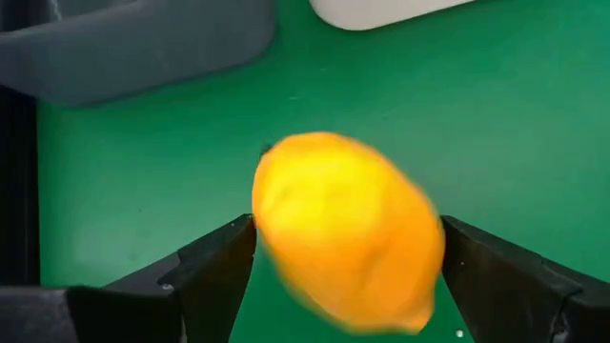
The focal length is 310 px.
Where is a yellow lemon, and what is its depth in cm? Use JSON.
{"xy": [348, 223], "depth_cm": 8.6}
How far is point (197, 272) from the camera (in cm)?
7.1
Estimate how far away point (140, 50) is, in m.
0.130
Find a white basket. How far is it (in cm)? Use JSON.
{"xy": [350, 18], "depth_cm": 13.9}
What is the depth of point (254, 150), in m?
0.148
